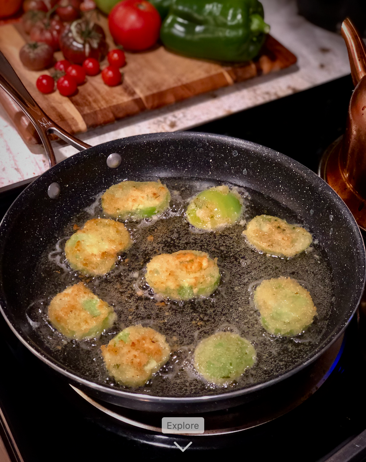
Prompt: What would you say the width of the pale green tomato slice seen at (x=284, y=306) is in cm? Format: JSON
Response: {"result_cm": 5.2}

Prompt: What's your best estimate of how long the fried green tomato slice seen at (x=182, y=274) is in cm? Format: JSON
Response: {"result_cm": 6.1}

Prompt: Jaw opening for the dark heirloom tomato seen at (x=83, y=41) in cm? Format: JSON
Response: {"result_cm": 5.3}

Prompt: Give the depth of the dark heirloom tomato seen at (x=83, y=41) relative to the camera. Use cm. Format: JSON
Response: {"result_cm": 77.0}

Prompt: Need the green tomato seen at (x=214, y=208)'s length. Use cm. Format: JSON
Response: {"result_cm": 5.2}

